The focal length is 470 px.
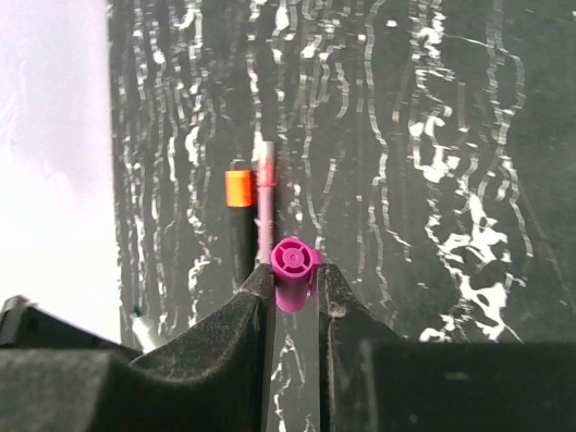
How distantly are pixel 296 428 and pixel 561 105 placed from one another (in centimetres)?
32.5

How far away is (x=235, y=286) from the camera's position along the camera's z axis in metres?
0.47

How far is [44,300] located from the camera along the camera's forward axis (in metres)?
0.70

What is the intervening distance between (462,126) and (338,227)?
0.401 feet

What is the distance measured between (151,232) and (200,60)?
0.24m

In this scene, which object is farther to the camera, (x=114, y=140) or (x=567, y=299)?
(x=114, y=140)

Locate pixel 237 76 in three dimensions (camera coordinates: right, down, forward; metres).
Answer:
(-0.047, -0.131, 0.450)

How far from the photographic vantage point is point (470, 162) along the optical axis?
0.26m

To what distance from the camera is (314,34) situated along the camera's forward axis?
0.36 m

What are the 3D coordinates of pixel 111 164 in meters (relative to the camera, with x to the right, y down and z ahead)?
(-0.268, -0.078, 0.740)

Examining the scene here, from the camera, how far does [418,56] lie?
29.0 centimetres

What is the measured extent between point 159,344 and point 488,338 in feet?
1.55

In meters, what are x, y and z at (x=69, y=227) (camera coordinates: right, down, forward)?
(-0.325, 0.018, 0.725)

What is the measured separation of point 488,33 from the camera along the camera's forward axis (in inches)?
9.97

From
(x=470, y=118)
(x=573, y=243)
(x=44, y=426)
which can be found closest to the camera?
(x=44, y=426)

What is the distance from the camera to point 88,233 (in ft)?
2.43

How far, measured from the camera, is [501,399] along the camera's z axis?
31 mm

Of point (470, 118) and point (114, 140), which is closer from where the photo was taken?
point (470, 118)

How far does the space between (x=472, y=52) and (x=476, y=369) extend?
0.878ft

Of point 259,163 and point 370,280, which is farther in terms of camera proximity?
point 259,163

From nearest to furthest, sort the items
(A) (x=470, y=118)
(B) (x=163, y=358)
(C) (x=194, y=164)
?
(B) (x=163, y=358) < (A) (x=470, y=118) < (C) (x=194, y=164)

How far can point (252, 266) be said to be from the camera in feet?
1.44

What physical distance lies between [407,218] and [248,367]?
0.24 meters
